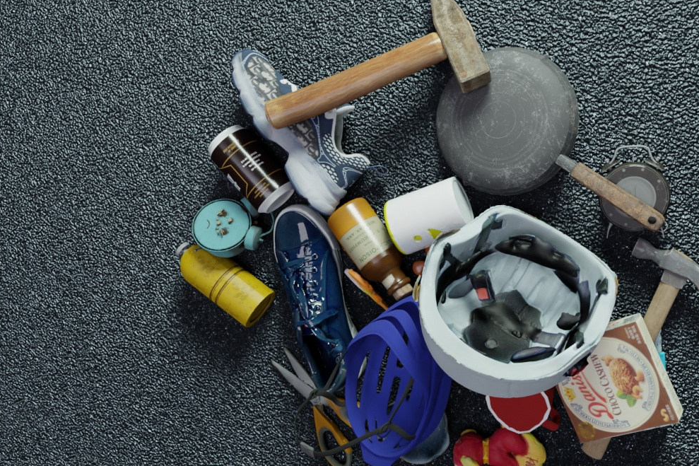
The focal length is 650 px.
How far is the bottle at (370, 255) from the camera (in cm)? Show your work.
Endpoints: (342, 204), (404, 297)
Actual span ≈ 16.2 cm
Span in the image = sqrt((404 - 342)^2 + (297 - 204)^2) = 112 px
Depth = focal length * actual span / span in the image = 650 * 16.2 / 112 = 94.0 cm
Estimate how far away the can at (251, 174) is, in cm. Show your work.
Endpoints: (221, 132), (283, 204)
Actual span ≈ 14.5 cm
Span in the image = sqrt((283 - 221)^2 + (204 - 132)^2) = 95 px
Depth = focal length * actual span / span in the image = 650 * 14.5 / 95 = 99.2 cm
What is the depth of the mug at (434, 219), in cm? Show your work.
Endpoints: (388, 232), (469, 201)
Actual span ≈ 12.3 cm
Span in the image = sqrt((469 - 388)^2 + (232 - 201)^2) = 87 px
Depth = focal length * actual span / span in the image = 650 * 12.3 / 87 = 91.9 cm
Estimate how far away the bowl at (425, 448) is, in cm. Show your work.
Endpoints: (446, 415), (403, 461)
Actual span ≈ 9.6 cm
Span in the image = sqrt((446 - 403)^2 + (461 - 415)^2) = 63 px
Depth = focal length * actual span / span in the image = 650 * 9.6 / 63 = 99.0 cm
